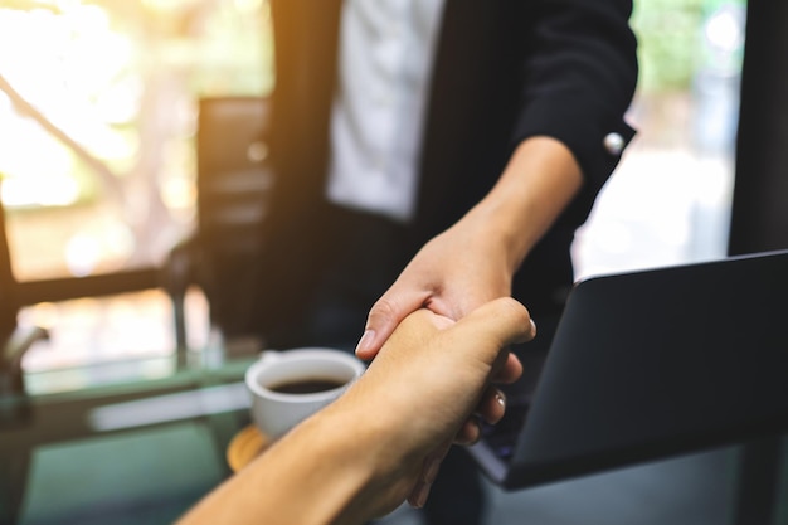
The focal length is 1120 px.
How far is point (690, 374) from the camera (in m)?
0.77
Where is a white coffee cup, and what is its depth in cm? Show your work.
Pixel: (297, 385)
Endpoints: (252, 407), (359, 359)
Size in the image = √((359 - 252)² + (407 - 359)²) = 117 px
Real size ≈ 9.2 cm
Distance from the camera = focal length · real size / size in the image = 1120 · 9.2 / 117 = 88.1 cm
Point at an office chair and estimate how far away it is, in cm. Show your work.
Pixel: (225, 215)
Endpoints: (185, 346), (238, 97)
Size in the image = √((238 - 185)² + (346 - 97)²) = 255 px
Real size ≈ 42.7 cm
Distance from the camera = focal length · real size / size in the image = 1120 · 42.7 / 255 = 187.5 cm
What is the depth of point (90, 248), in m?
2.21
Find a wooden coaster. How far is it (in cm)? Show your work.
Pixel: (246, 447)
Endpoints: (229, 465), (259, 431)
Size in the image = √((259 - 229)² + (465 - 431)²) = 45 px
Real size ≈ 3.7 cm
Distance from the camera = focal length · real size / size in the image = 1120 · 3.7 / 45 = 92.1 cm
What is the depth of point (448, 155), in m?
1.13
